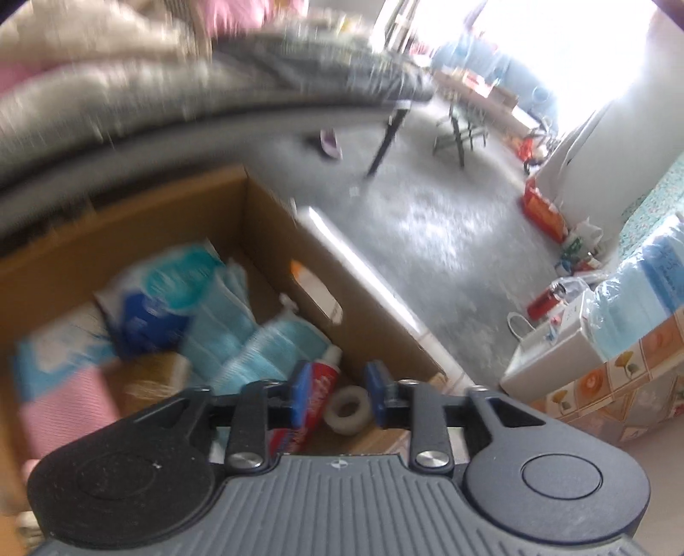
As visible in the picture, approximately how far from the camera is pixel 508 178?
6.569 ft

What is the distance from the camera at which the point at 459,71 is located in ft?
5.796

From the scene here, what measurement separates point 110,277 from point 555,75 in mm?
3700

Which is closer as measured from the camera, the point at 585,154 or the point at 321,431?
the point at 321,431

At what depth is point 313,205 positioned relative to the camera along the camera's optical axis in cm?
108.9

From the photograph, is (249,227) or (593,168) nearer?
(249,227)

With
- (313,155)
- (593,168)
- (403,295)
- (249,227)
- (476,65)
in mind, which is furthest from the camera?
(476,65)

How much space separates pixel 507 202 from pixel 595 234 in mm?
617

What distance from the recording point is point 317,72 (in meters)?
0.628

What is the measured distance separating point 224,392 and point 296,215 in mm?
165

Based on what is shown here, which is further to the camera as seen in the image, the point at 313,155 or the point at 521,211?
the point at 521,211

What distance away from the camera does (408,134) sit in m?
1.793

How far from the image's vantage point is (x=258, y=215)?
309 mm

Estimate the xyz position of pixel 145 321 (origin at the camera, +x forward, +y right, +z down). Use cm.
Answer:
(24.0, -16.8, 2.6)

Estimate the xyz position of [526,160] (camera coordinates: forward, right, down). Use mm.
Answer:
(2324, 1670, -1176)

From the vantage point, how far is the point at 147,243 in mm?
266

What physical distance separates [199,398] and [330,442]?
20.4 centimetres

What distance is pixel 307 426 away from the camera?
254 millimetres

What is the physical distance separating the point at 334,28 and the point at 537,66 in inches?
112.35

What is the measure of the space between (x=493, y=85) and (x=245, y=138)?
1895 millimetres

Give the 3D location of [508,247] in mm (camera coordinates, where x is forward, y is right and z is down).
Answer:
(1386, 816, -215)

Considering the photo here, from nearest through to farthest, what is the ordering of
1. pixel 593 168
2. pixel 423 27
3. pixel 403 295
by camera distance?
1. pixel 403 295
2. pixel 593 168
3. pixel 423 27

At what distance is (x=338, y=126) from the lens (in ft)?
3.171
